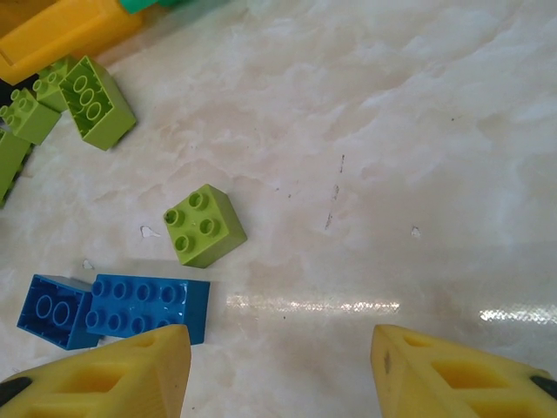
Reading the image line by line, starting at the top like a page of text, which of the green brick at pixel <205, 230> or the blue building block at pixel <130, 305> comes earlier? the green brick
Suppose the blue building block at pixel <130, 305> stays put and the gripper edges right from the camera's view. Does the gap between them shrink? no
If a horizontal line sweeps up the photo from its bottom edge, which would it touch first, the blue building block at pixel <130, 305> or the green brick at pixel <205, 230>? the blue building block
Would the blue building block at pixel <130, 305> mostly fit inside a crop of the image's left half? yes
